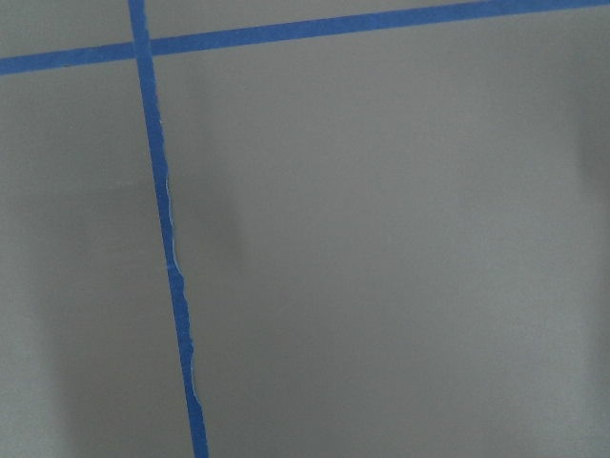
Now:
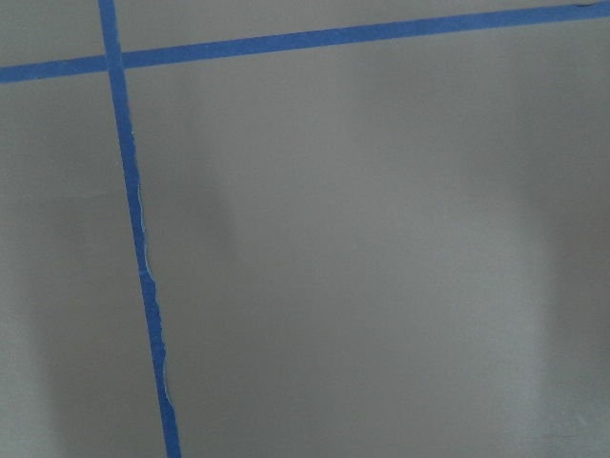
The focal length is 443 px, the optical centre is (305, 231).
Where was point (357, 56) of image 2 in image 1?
[394, 42]
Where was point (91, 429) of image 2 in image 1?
[116, 428]
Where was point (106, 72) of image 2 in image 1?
[134, 59]
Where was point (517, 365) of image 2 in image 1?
[557, 364]
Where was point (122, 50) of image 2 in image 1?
[151, 36]
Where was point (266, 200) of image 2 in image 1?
[297, 192]
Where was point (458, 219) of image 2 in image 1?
[498, 212]
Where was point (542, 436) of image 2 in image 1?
[583, 438]
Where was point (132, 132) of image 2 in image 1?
[161, 121]
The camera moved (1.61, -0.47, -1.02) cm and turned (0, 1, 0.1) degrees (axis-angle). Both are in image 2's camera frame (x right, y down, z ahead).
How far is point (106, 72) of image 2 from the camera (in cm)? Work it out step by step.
In image 1: (134, 59)
Lens distortion: small
With the camera's turn undone = (134, 59) rotated by (0, -1, -0.1) degrees = (125, 58)
Disparity in x = 125 - 106 = 19 px
Pixels from centre = 125 - 305 = -180 px
Depth = (focal length × move right - pixels from centre × move ahead) / disparity = (443 × 1.61 - (-180) × (-1.02)) / 19 = (713.23 - 183.6) / 19 = 529.63 / 19 = 27.9 cm
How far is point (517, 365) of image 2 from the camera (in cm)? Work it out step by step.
In image 1: (557, 364)
Lens distortion: small
With the camera's turn undone = (557, 364) rotated by (0, -1, -0.1) degrees = (547, 362)
Disparity in x = 547 - 517 = 30 px
Pixels from centre = 547 - 305 = 242 px
Depth = (focal length × move right - pixels from centre × move ahead) / disparity = (443 × 1.61 - 242 × (-1.02)) / 30 = (713.23 - (-246.84)) / 30 = 960.07 / 30 = 32.0 cm
